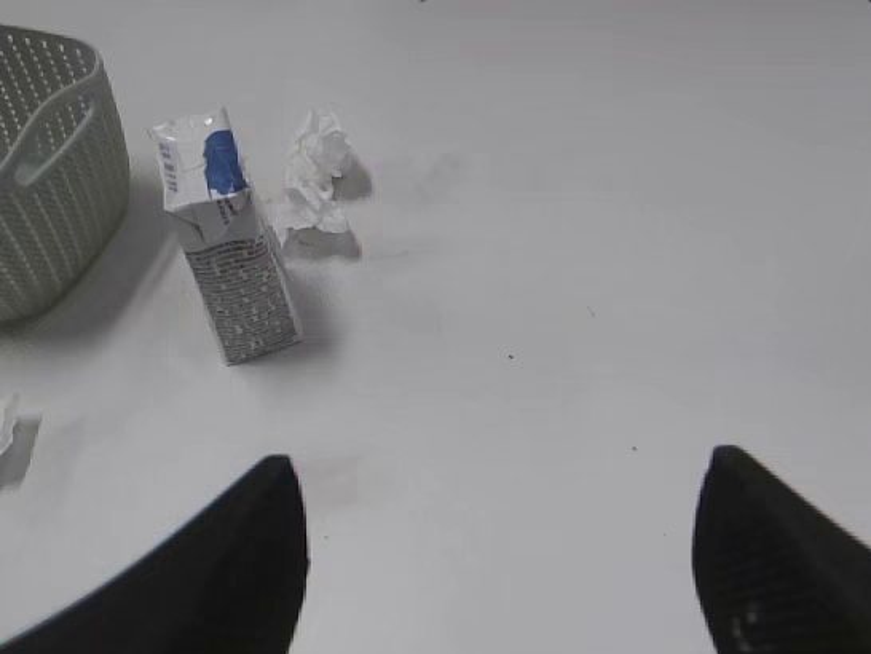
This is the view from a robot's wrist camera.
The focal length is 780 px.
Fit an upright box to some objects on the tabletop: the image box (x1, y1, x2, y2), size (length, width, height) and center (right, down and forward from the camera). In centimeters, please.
white carton box: [152, 110, 300, 364], [6.0, 3.8, 10.2], [-9.3, -3.7, 38.2] cm

